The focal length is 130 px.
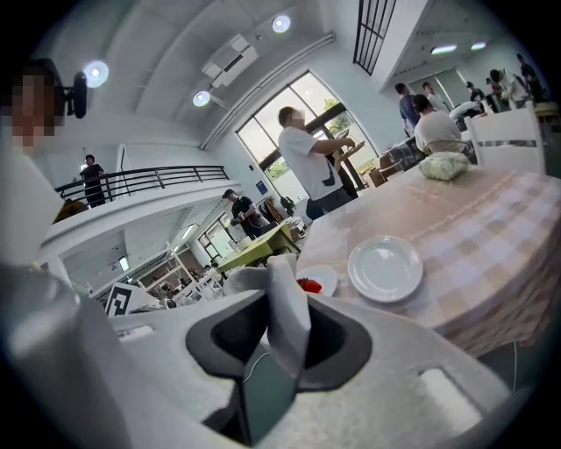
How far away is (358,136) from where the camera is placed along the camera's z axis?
3.286 metres

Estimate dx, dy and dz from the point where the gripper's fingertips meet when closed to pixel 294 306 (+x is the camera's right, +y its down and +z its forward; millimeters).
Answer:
(15, -4, -35)

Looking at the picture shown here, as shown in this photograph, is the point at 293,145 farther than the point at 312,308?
Yes

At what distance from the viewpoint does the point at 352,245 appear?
322 millimetres

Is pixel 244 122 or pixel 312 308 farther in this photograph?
pixel 244 122

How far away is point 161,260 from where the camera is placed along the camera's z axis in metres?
2.957

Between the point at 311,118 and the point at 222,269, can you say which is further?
the point at 311,118

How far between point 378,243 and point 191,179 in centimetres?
446.2

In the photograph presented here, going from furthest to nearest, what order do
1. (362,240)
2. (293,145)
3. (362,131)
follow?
(362,131) > (293,145) > (362,240)

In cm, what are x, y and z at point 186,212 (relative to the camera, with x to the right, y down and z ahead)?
(-297.9, -39.7, 363.5)

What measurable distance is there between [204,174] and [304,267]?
4624 millimetres

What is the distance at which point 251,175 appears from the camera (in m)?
4.396

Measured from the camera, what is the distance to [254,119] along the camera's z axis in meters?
3.877

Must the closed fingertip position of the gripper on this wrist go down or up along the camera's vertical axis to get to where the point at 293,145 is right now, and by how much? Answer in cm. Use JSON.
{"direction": "up", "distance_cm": 66.1}

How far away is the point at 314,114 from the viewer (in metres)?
3.439

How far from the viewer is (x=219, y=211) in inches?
195.07

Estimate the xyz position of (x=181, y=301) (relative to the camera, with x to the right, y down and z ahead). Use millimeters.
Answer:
(-1877, 1435, 1955)

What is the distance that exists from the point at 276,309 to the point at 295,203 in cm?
435.1

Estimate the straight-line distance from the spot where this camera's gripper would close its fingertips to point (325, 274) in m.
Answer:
0.208

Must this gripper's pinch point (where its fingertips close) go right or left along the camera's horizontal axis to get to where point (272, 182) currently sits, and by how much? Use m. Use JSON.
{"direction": "left", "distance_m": 0.314}

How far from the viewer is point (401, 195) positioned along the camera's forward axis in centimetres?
35.3

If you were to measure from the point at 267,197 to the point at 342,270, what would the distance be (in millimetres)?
4329

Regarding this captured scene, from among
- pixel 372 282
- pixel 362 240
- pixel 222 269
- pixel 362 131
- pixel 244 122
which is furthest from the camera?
pixel 244 122

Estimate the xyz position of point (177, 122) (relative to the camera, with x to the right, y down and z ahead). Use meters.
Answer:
(-3.494, -3.470, 3.095)

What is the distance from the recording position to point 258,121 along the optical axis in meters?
3.894

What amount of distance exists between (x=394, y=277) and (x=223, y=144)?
565.9 cm

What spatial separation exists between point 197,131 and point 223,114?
1291 mm
